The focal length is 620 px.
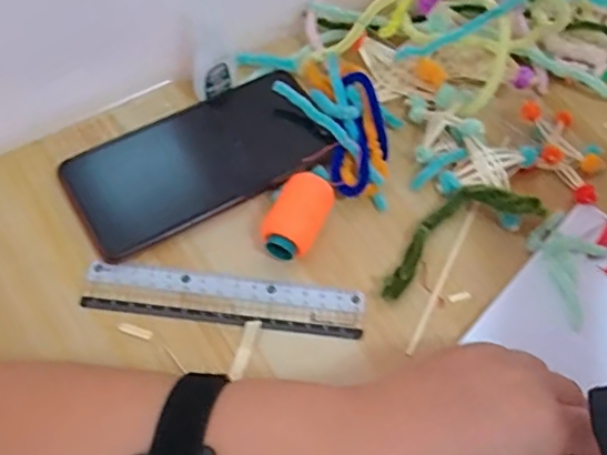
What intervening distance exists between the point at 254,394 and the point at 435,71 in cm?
25.5

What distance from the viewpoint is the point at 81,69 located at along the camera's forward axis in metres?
0.42

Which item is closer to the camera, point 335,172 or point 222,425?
point 222,425

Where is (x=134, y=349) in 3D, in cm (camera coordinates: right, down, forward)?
(-9.2, 6.6, 34.0)

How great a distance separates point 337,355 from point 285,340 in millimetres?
31

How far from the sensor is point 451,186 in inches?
15.49

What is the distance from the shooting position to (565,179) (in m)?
0.41

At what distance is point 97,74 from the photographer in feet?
1.41

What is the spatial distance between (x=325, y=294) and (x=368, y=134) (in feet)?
0.35

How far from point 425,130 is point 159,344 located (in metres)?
0.22

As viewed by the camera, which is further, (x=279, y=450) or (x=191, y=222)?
(x=191, y=222)

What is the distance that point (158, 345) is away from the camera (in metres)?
0.34

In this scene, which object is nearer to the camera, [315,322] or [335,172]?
[315,322]

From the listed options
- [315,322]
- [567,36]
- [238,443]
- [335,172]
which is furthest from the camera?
[567,36]

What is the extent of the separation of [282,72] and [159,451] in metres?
0.27

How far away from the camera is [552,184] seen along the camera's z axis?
40.8 cm

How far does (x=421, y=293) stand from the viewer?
1.197ft

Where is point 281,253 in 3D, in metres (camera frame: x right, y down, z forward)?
(-0.013, 0.015, 0.358)

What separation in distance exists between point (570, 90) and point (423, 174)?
0.14 metres

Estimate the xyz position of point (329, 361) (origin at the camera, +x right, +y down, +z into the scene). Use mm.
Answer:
(14, 75, 345)

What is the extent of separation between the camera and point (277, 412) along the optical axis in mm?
268

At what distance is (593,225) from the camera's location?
0.39 meters

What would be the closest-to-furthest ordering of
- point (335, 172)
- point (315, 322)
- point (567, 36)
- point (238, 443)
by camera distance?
point (238, 443), point (315, 322), point (335, 172), point (567, 36)
